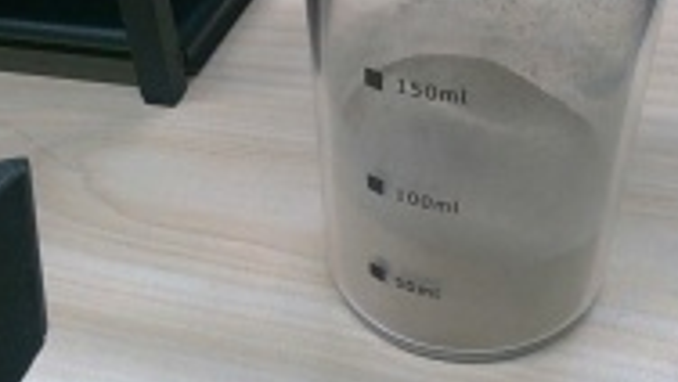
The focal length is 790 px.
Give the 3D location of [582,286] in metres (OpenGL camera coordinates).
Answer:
(0.060, -0.023, -0.194)

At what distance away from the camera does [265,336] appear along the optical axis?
0.678 ft

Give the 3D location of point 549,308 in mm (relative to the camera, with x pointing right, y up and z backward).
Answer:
(51, -28, -191)

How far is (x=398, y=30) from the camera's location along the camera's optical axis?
0.487 ft

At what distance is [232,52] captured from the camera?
0.316 metres

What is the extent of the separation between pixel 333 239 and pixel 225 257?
4.2 cm

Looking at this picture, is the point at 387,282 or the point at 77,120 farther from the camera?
the point at 77,120

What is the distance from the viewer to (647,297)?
21.3 cm

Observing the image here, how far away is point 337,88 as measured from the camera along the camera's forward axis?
0.549ft

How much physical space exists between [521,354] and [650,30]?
85mm

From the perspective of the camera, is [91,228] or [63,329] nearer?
[63,329]

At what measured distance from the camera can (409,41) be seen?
14.9 cm

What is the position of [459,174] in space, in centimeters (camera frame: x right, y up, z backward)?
(2.5, 0.4, -16.4)

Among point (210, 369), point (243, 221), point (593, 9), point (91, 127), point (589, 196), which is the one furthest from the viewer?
point (91, 127)

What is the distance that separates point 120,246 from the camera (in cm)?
23.3

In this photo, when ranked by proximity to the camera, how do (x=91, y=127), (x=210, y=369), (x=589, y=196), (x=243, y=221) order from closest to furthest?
1. (x=589, y=196)
2. (x=210, y=369)
3. (x=243, y=221)
4. (x=91, y=127)

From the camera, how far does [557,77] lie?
15.1 cm

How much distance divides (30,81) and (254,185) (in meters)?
0.115

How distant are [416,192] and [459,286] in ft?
0.090

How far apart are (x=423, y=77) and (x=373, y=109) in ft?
0.048

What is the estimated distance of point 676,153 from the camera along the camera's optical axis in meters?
0.258

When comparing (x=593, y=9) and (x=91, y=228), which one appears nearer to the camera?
(x=593, y=9)

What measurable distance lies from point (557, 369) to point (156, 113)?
0.166 metres
